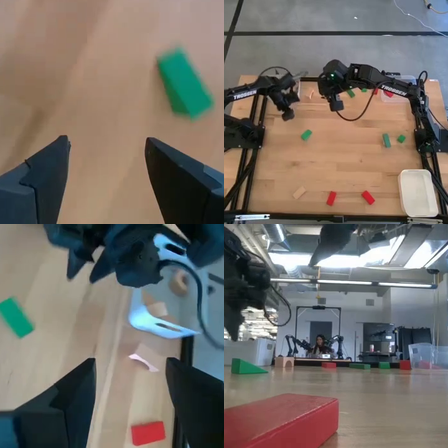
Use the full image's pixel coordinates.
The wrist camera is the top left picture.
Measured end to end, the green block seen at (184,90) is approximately 6.6 centimetres.
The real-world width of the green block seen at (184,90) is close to 3.4 centimetres.
